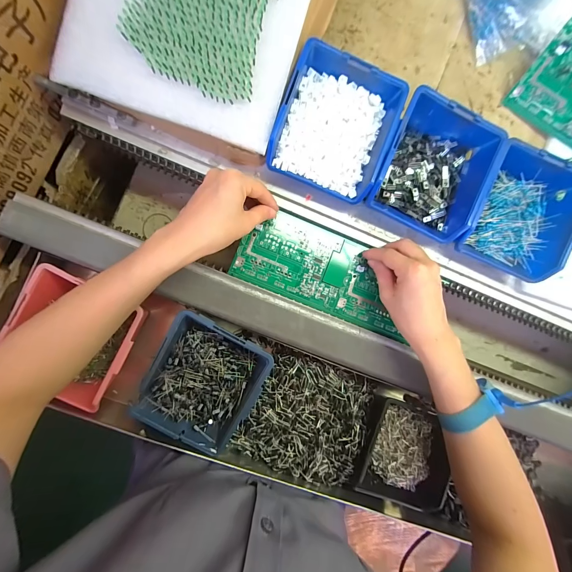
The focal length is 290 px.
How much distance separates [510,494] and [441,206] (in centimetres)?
30.0

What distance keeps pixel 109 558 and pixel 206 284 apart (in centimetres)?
22.7

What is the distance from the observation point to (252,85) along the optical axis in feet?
0.935

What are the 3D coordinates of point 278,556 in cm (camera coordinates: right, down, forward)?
(-0.6, 19.7, 20.8)

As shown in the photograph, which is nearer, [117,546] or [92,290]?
[117,546]

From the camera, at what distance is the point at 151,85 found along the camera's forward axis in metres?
0.280

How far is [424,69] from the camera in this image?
1.185ft

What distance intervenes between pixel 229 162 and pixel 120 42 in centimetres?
14.0

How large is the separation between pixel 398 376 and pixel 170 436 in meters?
0.277

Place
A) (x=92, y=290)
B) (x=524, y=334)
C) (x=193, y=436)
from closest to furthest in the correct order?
(x=92, y=290) → (x=193, y=436) → (x=524, y=334)

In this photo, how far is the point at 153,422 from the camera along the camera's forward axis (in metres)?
0.330

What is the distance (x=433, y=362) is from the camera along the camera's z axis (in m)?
0.286

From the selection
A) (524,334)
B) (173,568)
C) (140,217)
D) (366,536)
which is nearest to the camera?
(173,568)

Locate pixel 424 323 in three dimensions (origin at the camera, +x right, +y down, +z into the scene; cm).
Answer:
(13.8, 3.7, 28.5)

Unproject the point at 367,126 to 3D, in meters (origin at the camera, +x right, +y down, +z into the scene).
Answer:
(0.091, -0.178, 0.318)

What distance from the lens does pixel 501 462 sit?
27.7 centimetres

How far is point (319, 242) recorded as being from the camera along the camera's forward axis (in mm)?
351

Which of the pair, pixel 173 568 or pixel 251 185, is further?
pixel 251 185

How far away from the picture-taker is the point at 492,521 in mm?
269

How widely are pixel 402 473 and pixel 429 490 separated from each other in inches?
1.45

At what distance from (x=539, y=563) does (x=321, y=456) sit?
0.679 feet

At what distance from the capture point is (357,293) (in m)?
0.355

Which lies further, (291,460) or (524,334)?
(524,334)
